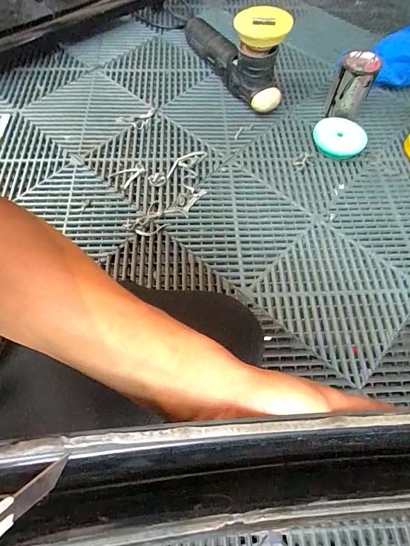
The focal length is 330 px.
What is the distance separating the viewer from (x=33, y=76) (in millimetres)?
738

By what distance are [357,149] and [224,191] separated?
0.268 m

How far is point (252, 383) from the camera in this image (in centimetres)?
19.3

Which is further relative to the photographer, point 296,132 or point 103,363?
point 296,132

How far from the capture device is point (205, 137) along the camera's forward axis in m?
0.657

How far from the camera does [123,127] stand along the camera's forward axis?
66.0 cm

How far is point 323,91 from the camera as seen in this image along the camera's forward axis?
726mm

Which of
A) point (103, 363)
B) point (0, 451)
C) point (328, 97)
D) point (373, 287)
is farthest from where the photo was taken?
point (328, 97)

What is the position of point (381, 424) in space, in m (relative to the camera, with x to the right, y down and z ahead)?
(0.100, 0.087, 0.188)

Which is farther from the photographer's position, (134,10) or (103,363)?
(134,10)

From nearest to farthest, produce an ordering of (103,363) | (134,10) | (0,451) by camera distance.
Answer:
(0,451) < (103,363) < (134,10)

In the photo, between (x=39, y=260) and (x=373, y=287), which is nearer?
(x=39, y=260)

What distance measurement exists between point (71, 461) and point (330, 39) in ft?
3.821

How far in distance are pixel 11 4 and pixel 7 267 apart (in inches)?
37.34

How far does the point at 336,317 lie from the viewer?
1.591ft

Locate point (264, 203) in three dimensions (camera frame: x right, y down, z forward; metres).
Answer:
(0.106, -0.123, 0.582)

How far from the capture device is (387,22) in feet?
3.024

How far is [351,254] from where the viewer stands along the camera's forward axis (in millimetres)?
541

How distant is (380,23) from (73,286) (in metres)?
1.166

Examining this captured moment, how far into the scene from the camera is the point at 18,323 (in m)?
0.219

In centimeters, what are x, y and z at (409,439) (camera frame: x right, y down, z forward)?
(12.2, 9.9, 19.7)

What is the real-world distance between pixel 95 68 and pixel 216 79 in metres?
0.279

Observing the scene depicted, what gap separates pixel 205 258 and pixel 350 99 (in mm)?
441
